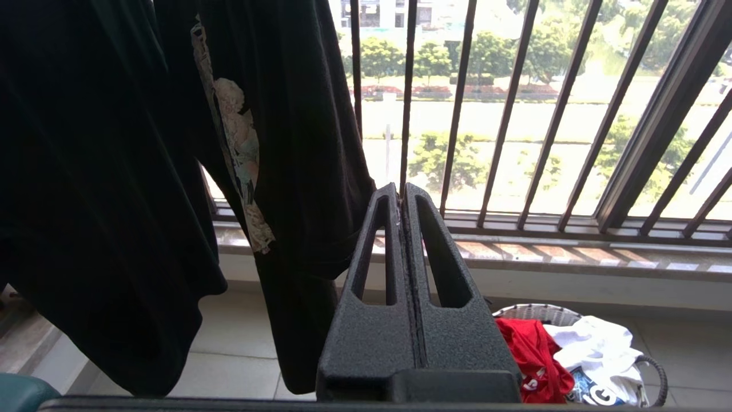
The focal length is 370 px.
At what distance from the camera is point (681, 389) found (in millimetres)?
1165

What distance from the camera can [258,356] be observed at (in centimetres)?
136.2

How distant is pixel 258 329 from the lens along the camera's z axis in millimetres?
1434

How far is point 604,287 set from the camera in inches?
53.00

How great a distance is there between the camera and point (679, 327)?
132.8 cm

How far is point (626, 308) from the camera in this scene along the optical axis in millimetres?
1398

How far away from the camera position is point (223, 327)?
1448 mm
